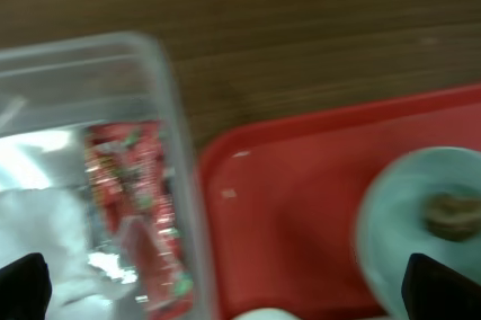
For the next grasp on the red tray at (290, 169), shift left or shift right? Right
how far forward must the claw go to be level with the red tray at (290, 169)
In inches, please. Roughly 6.5 in
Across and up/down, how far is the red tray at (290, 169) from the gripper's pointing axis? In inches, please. 1.8 in right; 2.6 in down
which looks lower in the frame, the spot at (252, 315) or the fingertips The spot at (252, 315)
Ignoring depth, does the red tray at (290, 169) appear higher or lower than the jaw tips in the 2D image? Higher
